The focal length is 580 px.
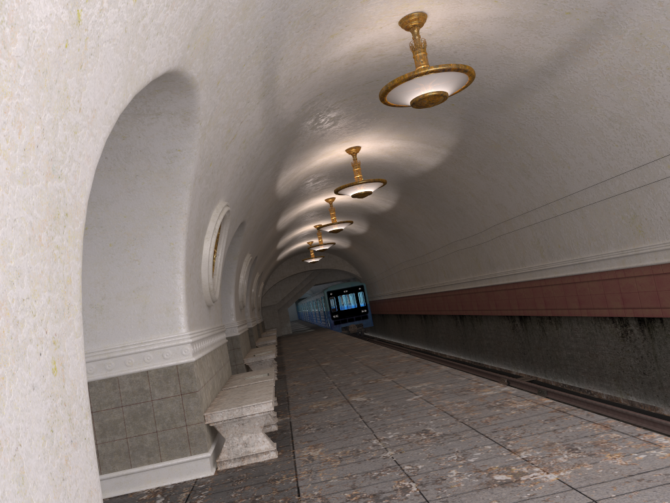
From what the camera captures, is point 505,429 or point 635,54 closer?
point 505,429

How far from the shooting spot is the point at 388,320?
26.4 m

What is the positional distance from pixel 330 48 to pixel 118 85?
376 cm

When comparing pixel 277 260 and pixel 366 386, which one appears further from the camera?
pixel 277 260

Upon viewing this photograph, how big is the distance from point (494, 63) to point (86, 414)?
6412 millimetres

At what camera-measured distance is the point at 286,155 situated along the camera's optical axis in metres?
8.98

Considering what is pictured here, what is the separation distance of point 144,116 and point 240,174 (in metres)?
2.96

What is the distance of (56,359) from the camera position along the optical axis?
2.06m

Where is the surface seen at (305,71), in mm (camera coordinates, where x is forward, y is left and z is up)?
(6176, 317, 1912)

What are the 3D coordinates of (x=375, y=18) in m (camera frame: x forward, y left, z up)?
(5.81, -0.40, 2.33)

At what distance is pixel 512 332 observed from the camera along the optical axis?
12529 mm

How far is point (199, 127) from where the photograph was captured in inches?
175

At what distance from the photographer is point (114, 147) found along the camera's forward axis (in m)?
4.42

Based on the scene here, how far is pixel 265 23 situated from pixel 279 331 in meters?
27.3

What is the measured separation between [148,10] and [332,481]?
10.6 feet

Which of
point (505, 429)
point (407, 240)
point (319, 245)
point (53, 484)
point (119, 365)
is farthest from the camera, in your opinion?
point (319, 245)

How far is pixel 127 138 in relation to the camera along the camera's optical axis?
437cm

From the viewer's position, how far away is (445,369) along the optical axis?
27.5ft

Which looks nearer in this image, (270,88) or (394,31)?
(270,88)

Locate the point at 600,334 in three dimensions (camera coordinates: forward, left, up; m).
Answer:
(9.09, -4.16, -1.30)

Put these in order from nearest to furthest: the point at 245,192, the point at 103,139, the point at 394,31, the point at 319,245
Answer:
1. the point at 103,139
2. the point at 394,31
3. the point at 245,192
4. the point at 319,245

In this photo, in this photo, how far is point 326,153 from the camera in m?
10.6

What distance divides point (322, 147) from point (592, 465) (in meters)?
7.46
